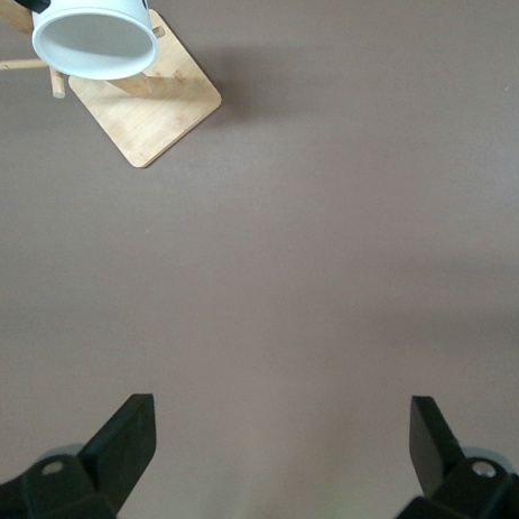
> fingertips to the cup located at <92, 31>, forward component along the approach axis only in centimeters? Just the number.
18.9
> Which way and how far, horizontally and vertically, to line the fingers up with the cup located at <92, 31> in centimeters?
left: 15.8 and up: 21.9
